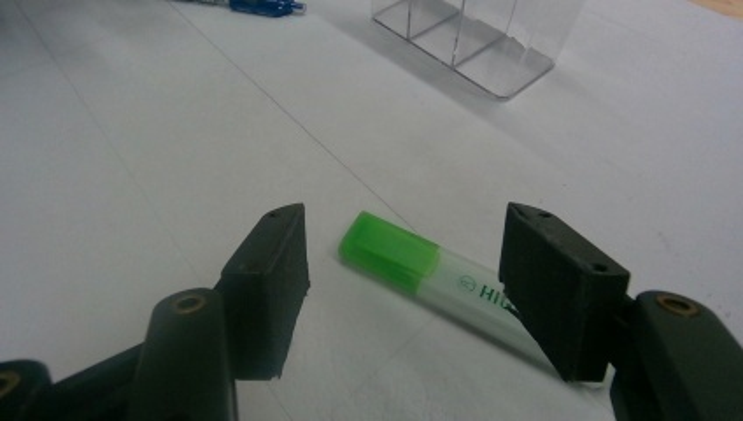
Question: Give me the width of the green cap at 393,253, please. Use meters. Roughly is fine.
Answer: 0.02 m wide.

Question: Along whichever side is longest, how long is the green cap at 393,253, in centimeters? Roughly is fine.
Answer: Roughly 4 cm.

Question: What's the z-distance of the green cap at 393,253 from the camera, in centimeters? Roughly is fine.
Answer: Roughly 16 cm from the viewpoint.

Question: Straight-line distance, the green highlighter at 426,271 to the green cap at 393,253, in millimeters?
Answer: Straight line: 16 mm.

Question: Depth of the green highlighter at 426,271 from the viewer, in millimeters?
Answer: Somewhere near 159 mm.

